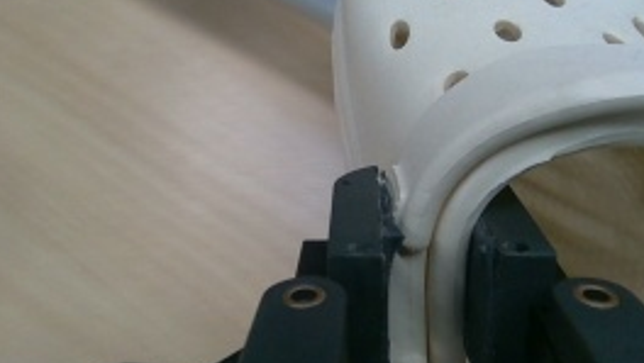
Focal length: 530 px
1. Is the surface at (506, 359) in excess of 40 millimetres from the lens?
Yes
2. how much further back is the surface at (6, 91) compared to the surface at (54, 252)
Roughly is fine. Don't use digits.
Forty-three millimetres
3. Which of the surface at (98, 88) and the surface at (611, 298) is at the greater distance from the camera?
The surface at (98, 88)
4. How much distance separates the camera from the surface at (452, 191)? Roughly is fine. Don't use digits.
Eighty-four millimetres
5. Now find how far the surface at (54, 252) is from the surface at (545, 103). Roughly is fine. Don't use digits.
Two hundred thirty-nine millimetres
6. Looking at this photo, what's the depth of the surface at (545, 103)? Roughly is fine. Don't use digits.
Seventy-eight millimetres
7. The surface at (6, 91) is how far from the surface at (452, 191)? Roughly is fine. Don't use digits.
Two hundred eighty-nine millimetres
